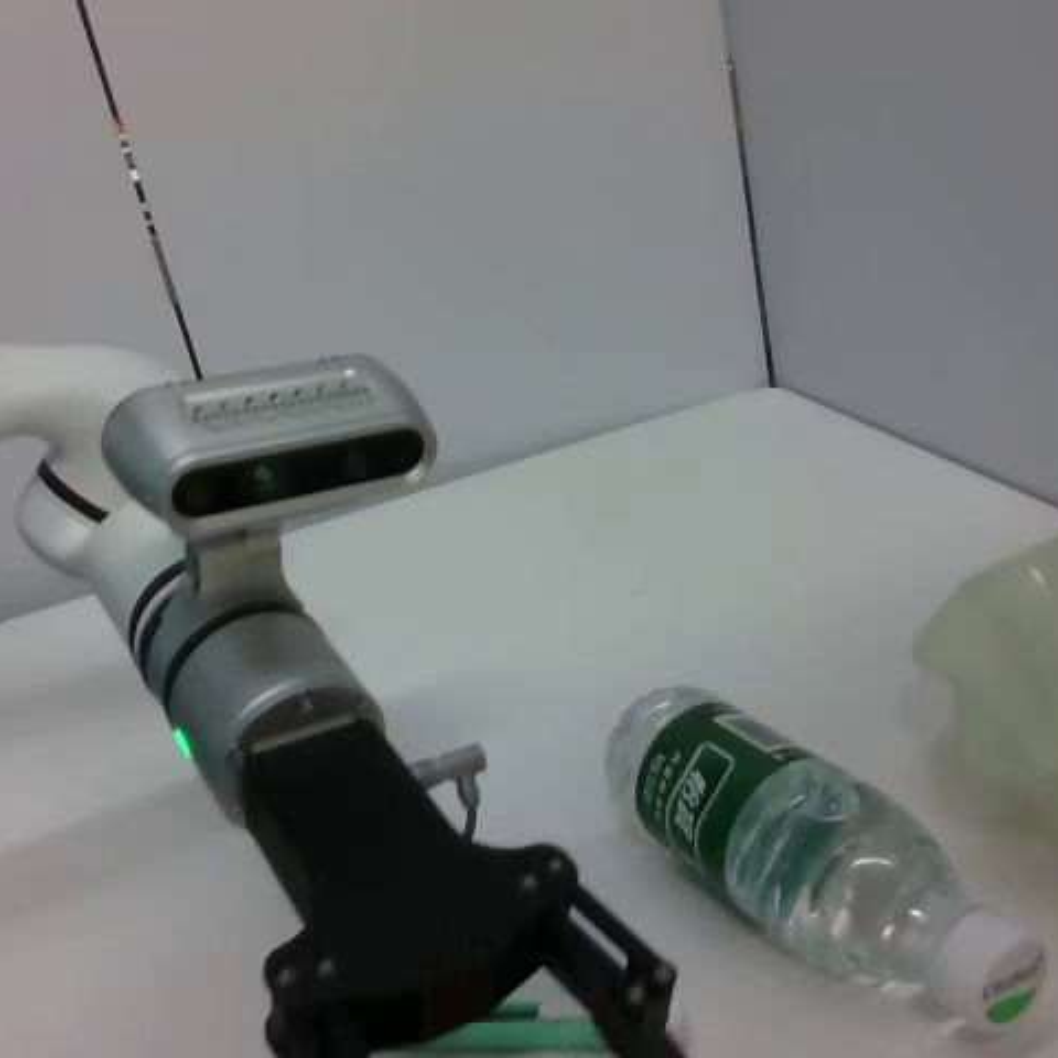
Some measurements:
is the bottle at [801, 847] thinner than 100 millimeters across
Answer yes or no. yes
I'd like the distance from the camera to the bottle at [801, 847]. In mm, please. about 439 millimeters
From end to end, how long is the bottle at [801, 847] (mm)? about 176 millimeters
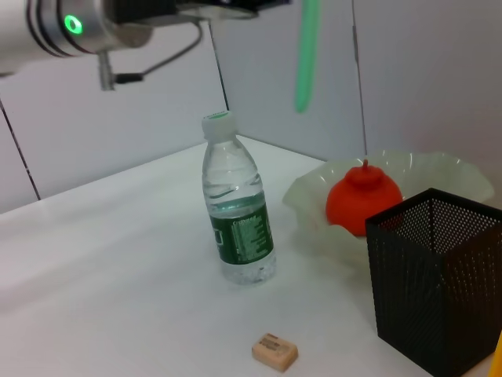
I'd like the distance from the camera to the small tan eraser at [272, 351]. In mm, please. about 384 millimeters
